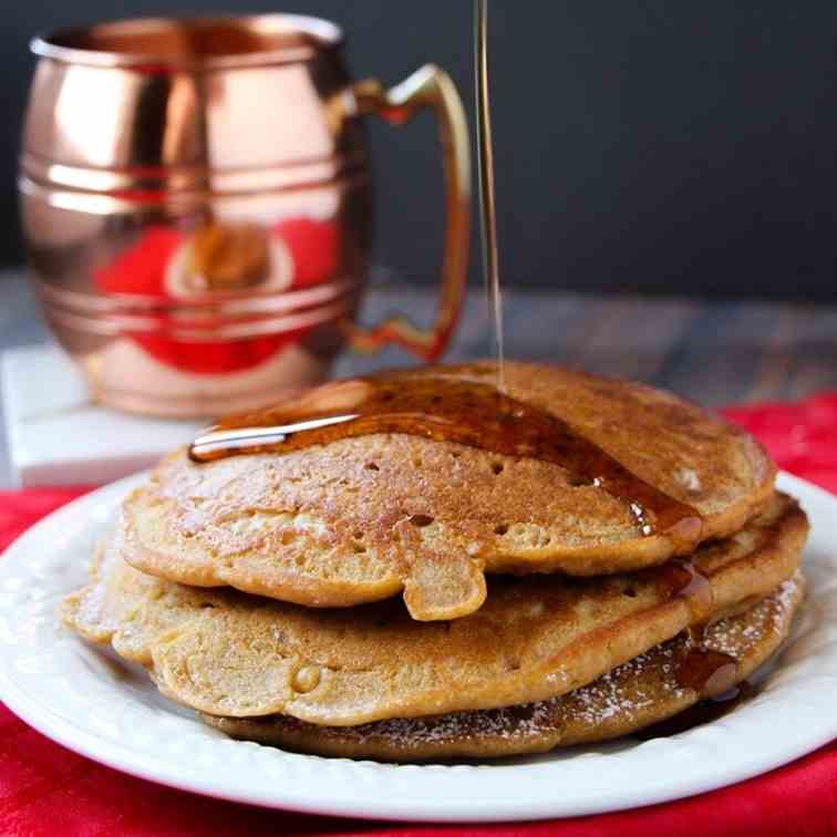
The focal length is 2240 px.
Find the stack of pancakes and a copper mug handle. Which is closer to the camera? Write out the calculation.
Stack of pancakes: at (456, 580), depth ≈ 40.4 cm
Copper mug handle: at (455, 202), depth ≈ 62.9 cm
Depths: 40.4 < 62.9
Closer to the camera: stack of pancakes
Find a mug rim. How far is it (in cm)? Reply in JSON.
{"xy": [255, 23], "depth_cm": 65.0}
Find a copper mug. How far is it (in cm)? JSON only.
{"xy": [216, 207], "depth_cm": 59.0}
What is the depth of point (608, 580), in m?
0.42
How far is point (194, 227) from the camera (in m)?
0.59
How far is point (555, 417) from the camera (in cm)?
44.0
